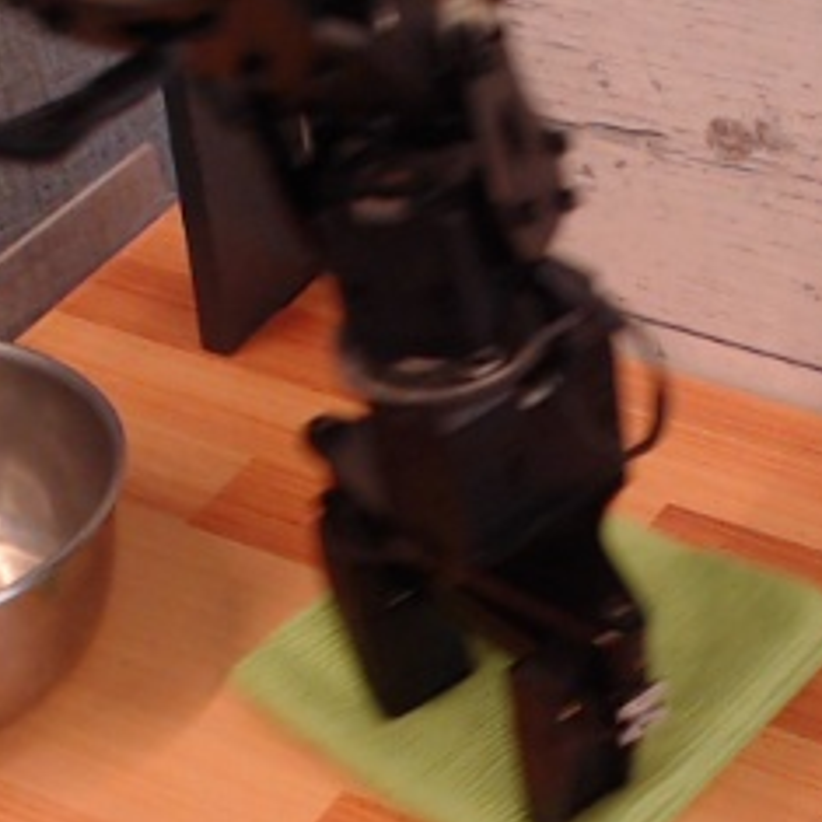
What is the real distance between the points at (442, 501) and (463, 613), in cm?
4.1
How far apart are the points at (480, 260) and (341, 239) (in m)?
0.03
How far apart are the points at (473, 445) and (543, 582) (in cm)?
3.1
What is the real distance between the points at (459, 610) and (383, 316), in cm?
7.9
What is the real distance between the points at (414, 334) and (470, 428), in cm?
2.2
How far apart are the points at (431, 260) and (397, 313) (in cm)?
1.4
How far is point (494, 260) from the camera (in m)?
0.40
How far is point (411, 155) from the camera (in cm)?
39.1
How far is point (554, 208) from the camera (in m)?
0.41
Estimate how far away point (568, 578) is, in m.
0.42
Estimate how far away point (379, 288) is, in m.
0.39
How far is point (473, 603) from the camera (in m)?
0.45
